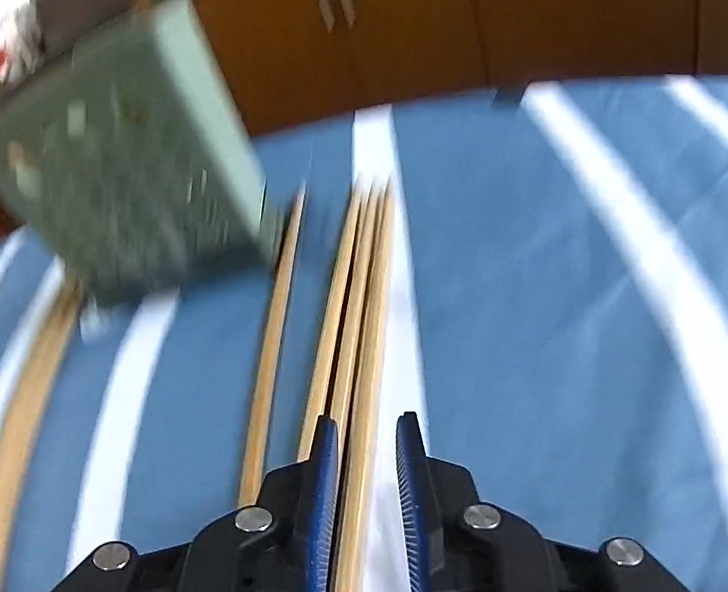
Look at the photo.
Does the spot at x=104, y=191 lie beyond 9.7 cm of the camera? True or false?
True.

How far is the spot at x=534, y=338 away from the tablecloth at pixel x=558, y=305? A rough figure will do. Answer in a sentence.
They're about 2 cm apart.

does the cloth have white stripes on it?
yes, the blue cloth has white stripes.

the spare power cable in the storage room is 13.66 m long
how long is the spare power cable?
the spare power cable is 13.66 m long.

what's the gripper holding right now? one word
nothing

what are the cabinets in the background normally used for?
storing things

